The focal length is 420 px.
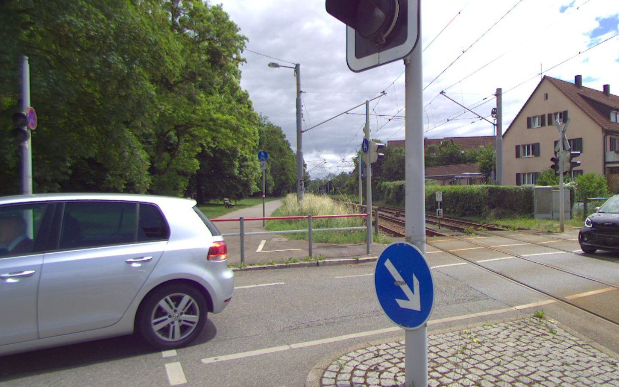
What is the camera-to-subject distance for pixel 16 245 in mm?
3759

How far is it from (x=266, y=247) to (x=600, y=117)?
3922cm

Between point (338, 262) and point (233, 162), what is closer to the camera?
point (338, 262)

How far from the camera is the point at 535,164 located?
40.9 m

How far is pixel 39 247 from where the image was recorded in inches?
150

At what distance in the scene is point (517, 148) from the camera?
42609 millimetres

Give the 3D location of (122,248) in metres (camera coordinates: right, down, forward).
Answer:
(-1.70, 0.48, 4.03)

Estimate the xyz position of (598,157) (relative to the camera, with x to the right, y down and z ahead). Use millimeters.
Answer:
(26059, -3074, 35752)

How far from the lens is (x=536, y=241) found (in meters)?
12.0

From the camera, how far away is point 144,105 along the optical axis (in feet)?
40.7

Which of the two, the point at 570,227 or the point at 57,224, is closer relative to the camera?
the point at 57,224

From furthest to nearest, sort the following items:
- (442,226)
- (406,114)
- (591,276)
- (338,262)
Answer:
(442,226)
(338,262)
(591,276)
(406,114)

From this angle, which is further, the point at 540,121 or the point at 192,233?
the point at 540,121

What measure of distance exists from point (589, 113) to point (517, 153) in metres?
7.84

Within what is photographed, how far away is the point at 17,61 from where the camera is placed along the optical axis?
28.3 feet

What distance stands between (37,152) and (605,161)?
41.5 m

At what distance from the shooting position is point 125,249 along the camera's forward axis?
400cm

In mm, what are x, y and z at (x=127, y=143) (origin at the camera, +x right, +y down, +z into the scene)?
(-6316, -1671, 15338)

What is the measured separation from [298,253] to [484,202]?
16.2m

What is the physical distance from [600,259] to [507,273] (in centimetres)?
300

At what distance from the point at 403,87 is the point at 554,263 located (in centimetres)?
726

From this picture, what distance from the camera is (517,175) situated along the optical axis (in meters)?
42.6

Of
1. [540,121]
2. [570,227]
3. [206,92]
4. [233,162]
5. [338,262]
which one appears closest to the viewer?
[338,262]
